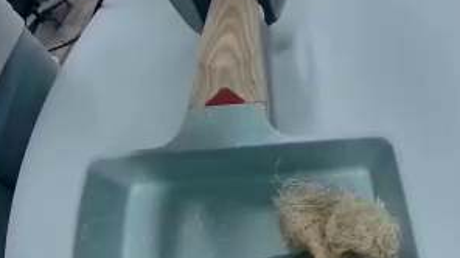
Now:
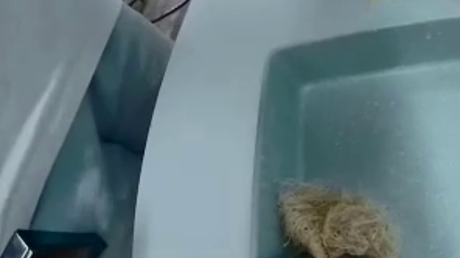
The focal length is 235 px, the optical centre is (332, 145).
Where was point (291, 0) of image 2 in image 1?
[155, 70]
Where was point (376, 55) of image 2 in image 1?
[195, 165]
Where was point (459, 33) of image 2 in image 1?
[273, 154]
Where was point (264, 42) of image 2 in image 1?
[120, 117]
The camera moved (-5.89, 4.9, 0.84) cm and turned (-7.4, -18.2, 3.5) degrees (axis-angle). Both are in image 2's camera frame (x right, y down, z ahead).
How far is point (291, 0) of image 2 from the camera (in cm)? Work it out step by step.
In image 1: (155, 70)
Lens distortion: too large to triangulate
Depth by eye ≈ 18.8 cm
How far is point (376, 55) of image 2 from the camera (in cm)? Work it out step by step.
In image 1: (195, 165)
Lens distortion: too large to triangulate
Depth by eye ≈ 12.8 cm
